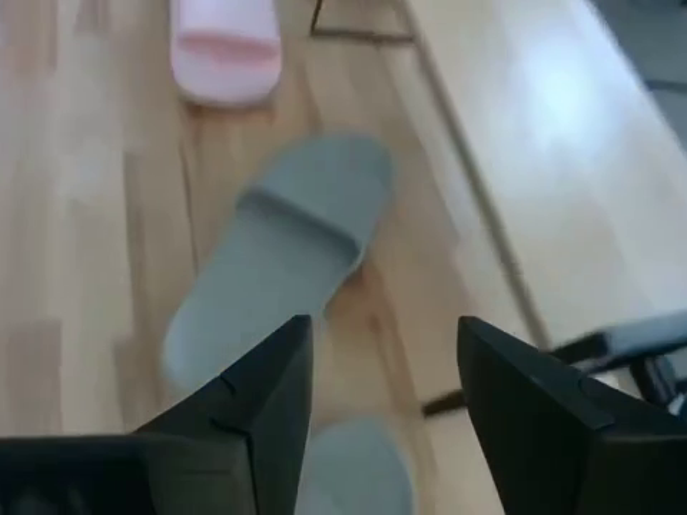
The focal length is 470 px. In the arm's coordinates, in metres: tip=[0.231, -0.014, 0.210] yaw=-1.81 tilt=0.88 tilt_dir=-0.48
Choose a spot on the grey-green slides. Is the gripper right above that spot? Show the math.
Grey-green slides: pixel (278, 292)
Where the gripper would land: (270, 442)
Error right in the image ≈ -0.006 m
Error up in the image ≈ 0.096 m
Image right, in the arm's axes = (cos(yaw), sin(yaw)) = (cos(-1.81), sin(-1.81)) = (-0.237, -0.972)
Image up, in the arm's axes = (-sin(yaw), cos(yaw)) = (0.972, -0.237)
Move = error right · image right + error up · image up = -0.006 · (-0.237, -0.972) + 0.096 · (0.972, -0.237) = (0.095, -0.017) m
Goal = tip + move = (0.231, -0.014) + (0.095, -0.017) = (0.326, -0.031) m
Distance to move = √(0.095² + (-0.017)²) = 0.097 m
Lined up (within 0.02 m)? 0.097 ≥ 0.02, so no
